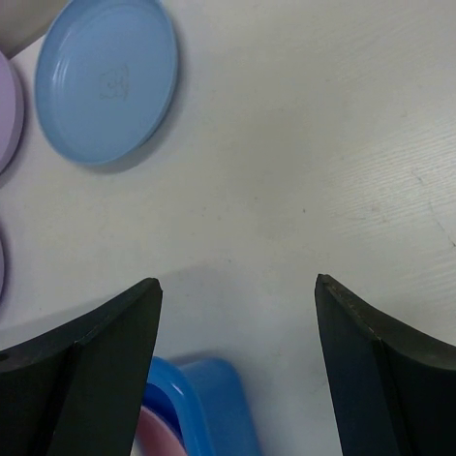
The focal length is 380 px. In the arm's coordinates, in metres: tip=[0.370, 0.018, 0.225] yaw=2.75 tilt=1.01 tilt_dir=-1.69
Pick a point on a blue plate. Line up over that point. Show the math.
Blue plate: pixel (108, 78)
Spot straight below the gripper: (338, 273)
Offset right in the image: about -0.244 m
Offset up in the image: about 0.219 m
Image right, in the arm's axes = (cos(yaw), sin(yaw)) = (cos(2.75), sin(2.75)) = (-0.924, 0.382)
Image up, in the arm's axes = (-sin(yaw), cos(yaw)) = (-0.382, -0.924)
Move = offset right * image right + offset up * image up = -0.244 * (-0.924, 0.382) + 0.219 * (-0.382, -0.924) = (0.142, -0.296) m
New position = tip + move = (0.370, 0.018) + (0.142, -0.296) = (0.512, -0.278) m
Length of the move = sqrt(0.142^2 + (-0.296)^2) = 0.328 m
Lined up before the move (within 0.02 m)? 0.328 >= 0.02, so no
